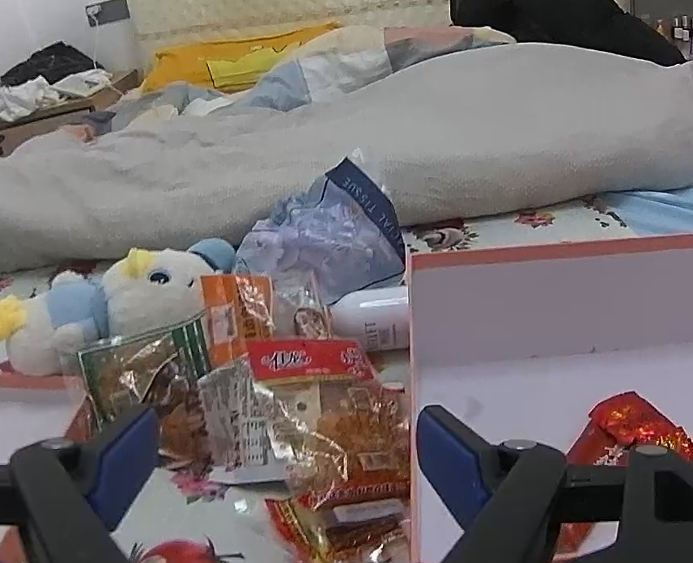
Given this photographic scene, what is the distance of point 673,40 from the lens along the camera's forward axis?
187.8 cm

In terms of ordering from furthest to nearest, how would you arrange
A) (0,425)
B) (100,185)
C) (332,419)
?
(100,185)
(0,425)
(332,419)

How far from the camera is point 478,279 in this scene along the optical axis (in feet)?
1.65

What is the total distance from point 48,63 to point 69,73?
3.92 inches

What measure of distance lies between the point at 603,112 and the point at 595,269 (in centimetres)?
45.4

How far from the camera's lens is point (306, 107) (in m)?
1.07

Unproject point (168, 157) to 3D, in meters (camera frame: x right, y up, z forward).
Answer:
(-0.274, 0.194, 0.892)

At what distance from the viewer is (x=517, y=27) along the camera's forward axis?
1241mm

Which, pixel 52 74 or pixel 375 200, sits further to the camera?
pixel 52 74

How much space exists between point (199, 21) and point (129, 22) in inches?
12.70

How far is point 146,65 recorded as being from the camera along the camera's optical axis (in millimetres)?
2006

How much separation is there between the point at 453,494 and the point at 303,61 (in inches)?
45.75

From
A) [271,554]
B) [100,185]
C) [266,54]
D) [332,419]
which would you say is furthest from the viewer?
[266,54]

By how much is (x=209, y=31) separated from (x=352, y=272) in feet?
5.44

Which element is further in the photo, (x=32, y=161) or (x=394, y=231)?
(x=32, y=161)

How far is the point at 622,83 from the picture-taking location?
35.32 inches

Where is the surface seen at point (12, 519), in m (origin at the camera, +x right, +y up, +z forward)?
(-0.050, -0.037, 0.077)

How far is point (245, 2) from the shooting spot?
1.90 m

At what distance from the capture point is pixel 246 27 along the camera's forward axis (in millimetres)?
1934

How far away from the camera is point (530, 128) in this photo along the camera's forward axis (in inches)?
32.51

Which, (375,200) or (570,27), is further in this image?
(570,27)

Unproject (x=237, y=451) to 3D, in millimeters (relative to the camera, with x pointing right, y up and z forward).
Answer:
(-85, -135, 458)

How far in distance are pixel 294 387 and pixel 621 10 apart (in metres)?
1.19
